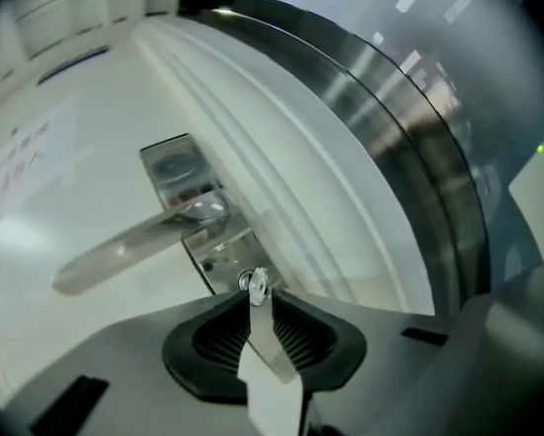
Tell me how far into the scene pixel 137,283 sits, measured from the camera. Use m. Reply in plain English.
Somewhere near 0.097 meters.
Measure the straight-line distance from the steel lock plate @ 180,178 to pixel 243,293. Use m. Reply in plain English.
I'd say 0.128 meters.
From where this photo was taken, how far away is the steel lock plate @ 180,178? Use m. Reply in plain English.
I'd say 0.139 meters.
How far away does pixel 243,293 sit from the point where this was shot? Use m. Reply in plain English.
Around 0.102 meters.
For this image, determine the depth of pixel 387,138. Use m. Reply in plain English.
Roughly 0.250 meters.
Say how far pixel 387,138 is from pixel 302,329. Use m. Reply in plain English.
About 0.367 meters, straight-line.
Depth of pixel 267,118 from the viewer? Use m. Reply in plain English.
0.163 meters or so.
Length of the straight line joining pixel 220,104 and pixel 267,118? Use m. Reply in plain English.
Estimated: 0.063 meters.
